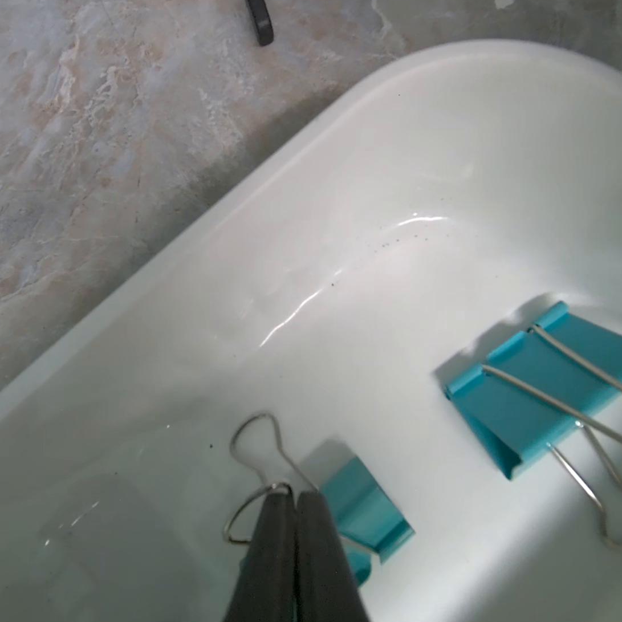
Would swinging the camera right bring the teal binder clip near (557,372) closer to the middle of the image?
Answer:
yes
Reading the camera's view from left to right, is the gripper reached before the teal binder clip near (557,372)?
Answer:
yes
